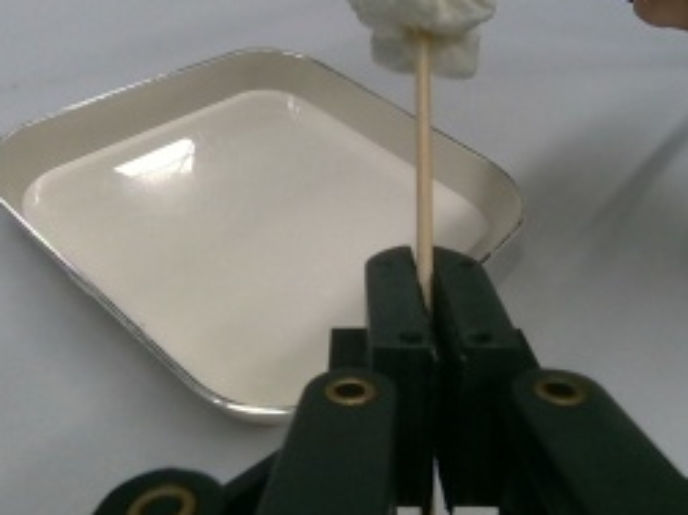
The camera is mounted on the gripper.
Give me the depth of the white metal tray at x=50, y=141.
8.5 inches
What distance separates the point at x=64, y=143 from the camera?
8.7 inches
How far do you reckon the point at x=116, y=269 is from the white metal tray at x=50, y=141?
2.4 inches
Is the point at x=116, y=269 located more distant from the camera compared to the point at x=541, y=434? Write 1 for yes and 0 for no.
1
